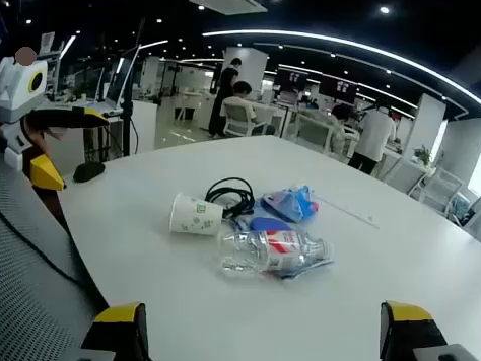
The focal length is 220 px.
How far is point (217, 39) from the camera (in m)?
4.448
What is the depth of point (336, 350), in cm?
22.6
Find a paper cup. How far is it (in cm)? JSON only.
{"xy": [196, 216], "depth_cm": 33.3}
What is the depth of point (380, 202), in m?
0.726
